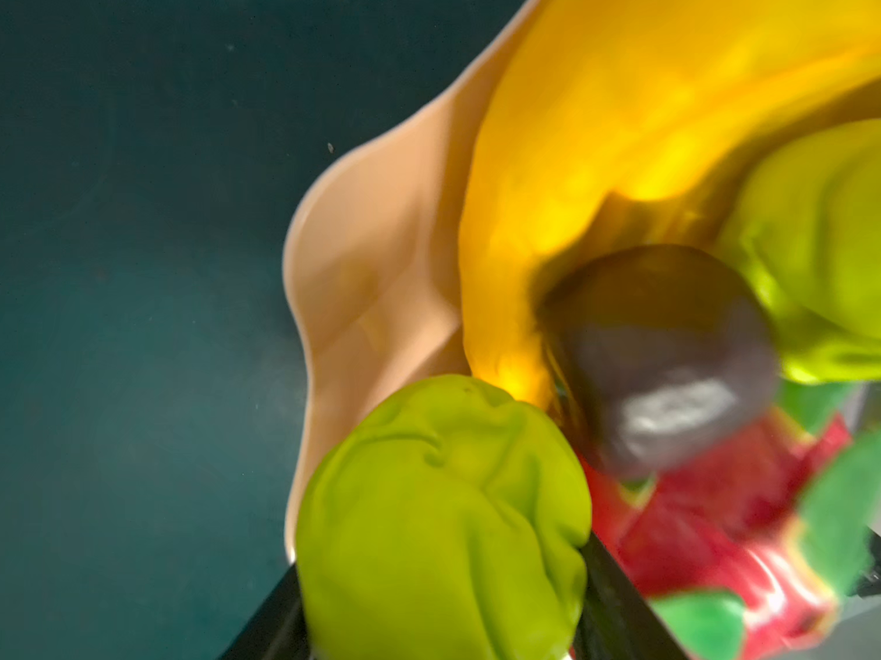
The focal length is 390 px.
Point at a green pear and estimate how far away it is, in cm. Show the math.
Position in the image: (438, 480)
Edges: (296, 535), (588, 535)
Span in the image = 588 − 296 = 292 px
Actual span ≈ 5.5 cm
Distance from the camera = focal length × actual span ÷ span in the image = 390 × 5.5 ÷ 292 = 7.3 cm
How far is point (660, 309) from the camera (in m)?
0.090
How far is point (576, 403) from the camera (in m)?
0.098
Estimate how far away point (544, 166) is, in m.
0.081
